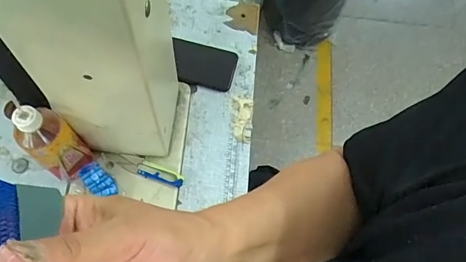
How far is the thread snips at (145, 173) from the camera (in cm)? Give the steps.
Edges: (116, 156), (183, 183)
True size ~ 12.2 cm
Size in pixels = sqrt((183 - 116)**2 + (183 - 156)**2) = 72 px
Focal length ~ 400 px
Depth = focal length * true size / size in pixels = 400 * 12.2 / 72 = 67.8 cm
